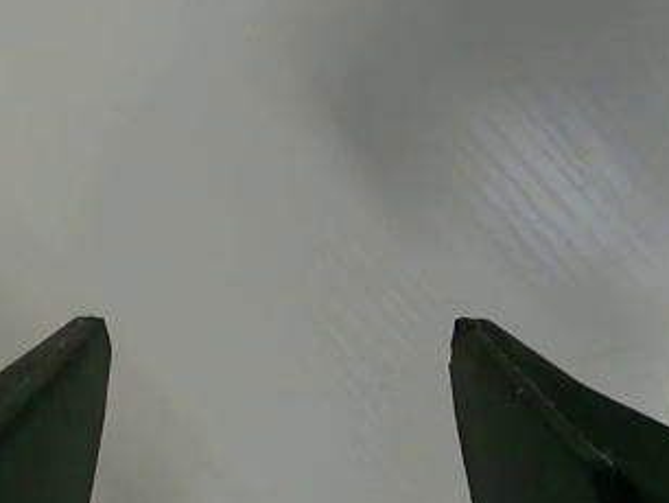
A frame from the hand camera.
Give the depth of the spot at column 628, row 458 relative to the camera. I need it in mm. -> 87
How much distance lies between the spot at column 364, row 320 and the spot at column 552, row 252, point to point, in mm? -> 67
How far does the camera sit from the spot at column 573, row 71, in mm? -> 209
i need the depth for the spot at column 593, row 243
I need it in mm. -> 226
Distance of the spot at column 493, row 313 from the lens, in mm? -> 249
For the log: distance between the spot at column 628, row 458 and the spot at column 493, row 313, in mm? -> 163
Is the spot at column 385, row 425 nearer than 170 mm to the camera or not? Reply YES or NO. -> NO
Need to know if the spot at column 364, row 320 is further from the camera than the spot at column 552, row 252. Reply YES or NO. -> YES
